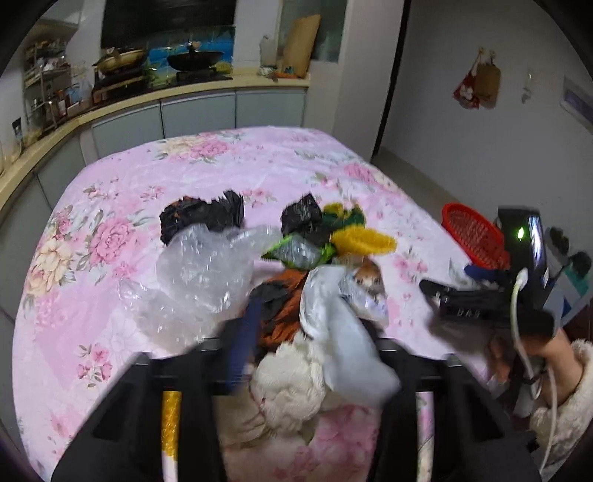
From the viewpoint of this photo, point (132,183) is 30.9 centimetres away.
In this photo, of point (205,321) and point (474,235), the one closer to the camera is point (205,321).
The real-world distance between point (185,126) and point (132,183) is approximately 77.6 centimetres.
Going straight from point (261,207) to point (338,53) covers 94.2 centimetres.
Point (474,235) and point (476,306) sit about 41.4 centimetres from each other.
